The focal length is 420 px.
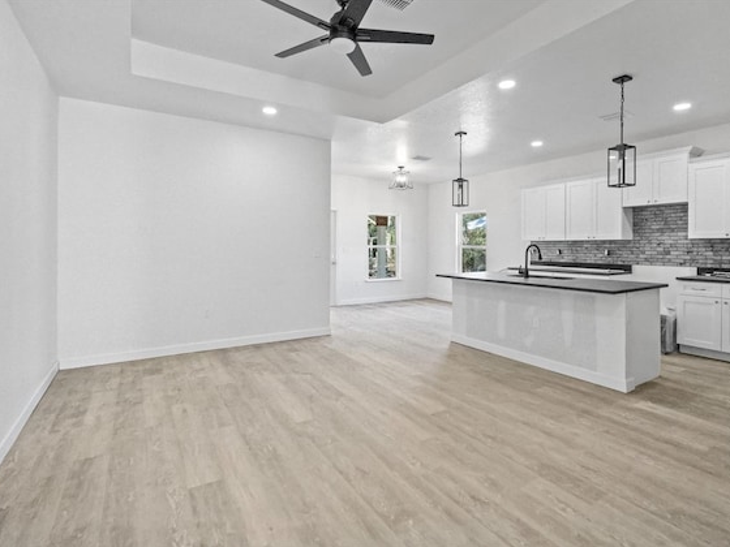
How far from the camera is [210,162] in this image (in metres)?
5.09

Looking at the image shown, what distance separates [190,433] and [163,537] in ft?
3.50

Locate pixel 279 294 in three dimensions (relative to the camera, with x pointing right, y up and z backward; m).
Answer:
(-1.12, -0.28, -5.58)

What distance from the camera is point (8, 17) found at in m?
2.71

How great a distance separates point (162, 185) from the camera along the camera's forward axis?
15.8 ft

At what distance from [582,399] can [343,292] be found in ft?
19.9

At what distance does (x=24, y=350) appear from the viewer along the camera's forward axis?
10.0 ft

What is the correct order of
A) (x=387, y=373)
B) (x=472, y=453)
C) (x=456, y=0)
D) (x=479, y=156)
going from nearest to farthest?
(x=472, y=453) → (x=456, y=0) → (x=387, y=373) → (x=479, y=156)

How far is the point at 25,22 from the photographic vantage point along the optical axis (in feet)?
9.63

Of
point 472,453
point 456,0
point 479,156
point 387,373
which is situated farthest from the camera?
point 479,156

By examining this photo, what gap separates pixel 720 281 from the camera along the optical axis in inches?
174

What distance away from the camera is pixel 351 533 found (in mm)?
1802

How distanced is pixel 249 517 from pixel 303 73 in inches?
155

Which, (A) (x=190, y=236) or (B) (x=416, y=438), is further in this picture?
(A) (x=190, y=236)

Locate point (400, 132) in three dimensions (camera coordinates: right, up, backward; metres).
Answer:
(0.47, 1.82, -5.36)

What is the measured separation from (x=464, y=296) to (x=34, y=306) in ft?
14.0

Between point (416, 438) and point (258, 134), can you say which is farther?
point (258, 134)

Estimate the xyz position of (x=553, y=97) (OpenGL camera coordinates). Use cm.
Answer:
(191, 179, -414)

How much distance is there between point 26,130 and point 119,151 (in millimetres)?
1476

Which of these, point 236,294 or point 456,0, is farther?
point 236,294

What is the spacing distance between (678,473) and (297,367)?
3.20 m

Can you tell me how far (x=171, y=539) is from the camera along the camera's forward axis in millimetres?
1796

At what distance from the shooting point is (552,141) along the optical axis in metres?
5.85
